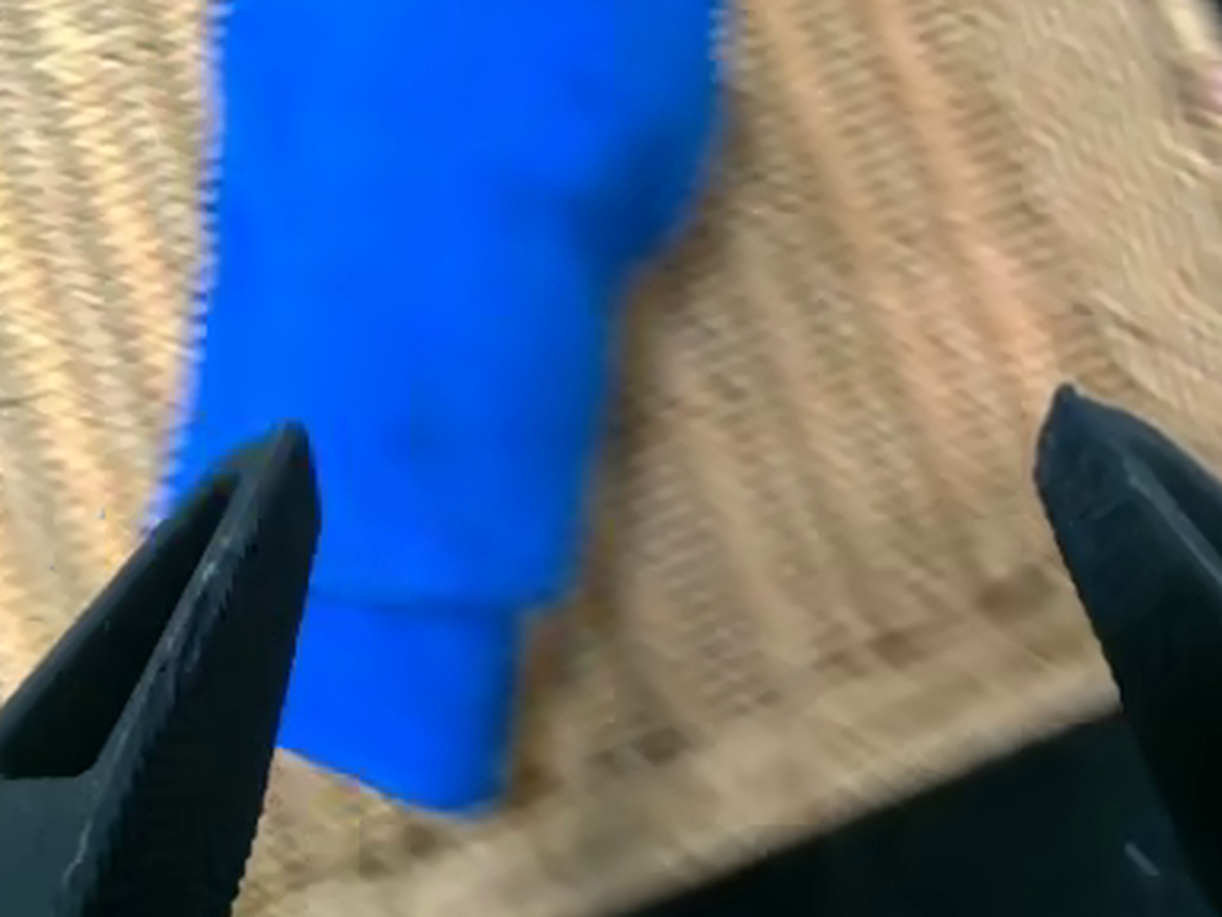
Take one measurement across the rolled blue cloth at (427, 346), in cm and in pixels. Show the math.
Actual span: about 9.0 cm
Endpoints: (200, 321), (608, 367)
Span in the image = sqrt((608 - 200)^2 + (367 - 321)^2) = 411 px
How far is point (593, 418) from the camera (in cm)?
21.3
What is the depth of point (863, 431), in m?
0.258
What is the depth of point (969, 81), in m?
0.269
